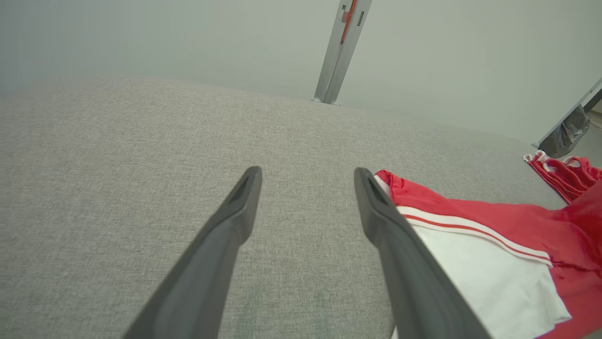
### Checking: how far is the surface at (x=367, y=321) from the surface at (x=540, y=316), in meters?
Around 0.154 m, point to point.

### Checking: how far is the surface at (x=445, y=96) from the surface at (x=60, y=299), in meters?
Around 0.955 m, point to point.

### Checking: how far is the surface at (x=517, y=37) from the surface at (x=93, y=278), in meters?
Around 1.047 m, point to point.

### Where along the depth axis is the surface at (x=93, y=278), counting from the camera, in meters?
The surface at (x=93, y=278) sits about 0.145 m away.

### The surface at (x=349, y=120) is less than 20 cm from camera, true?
No.

